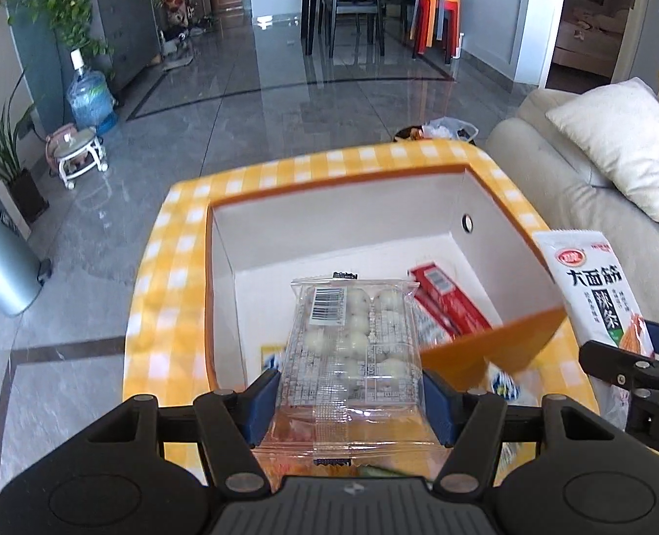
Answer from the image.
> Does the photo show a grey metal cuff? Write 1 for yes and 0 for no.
0
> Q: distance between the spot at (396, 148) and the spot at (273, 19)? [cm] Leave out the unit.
414.9
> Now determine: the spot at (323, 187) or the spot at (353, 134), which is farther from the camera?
spot at (353, 134)
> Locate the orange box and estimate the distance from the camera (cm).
(493, 349), 26.0 cm
